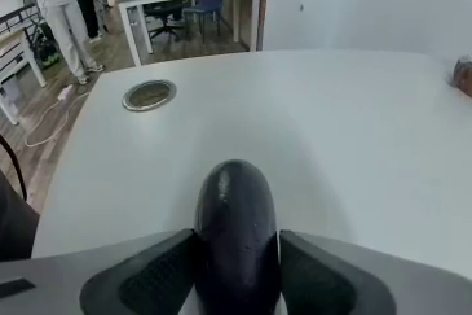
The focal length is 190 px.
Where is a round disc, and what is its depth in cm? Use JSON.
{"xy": [149, 95], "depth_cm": 23.4}
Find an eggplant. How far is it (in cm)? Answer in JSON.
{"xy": [236, 259], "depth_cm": 9.1}
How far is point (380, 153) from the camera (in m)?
0.179
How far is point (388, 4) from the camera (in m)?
0.512
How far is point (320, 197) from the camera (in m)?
0.147
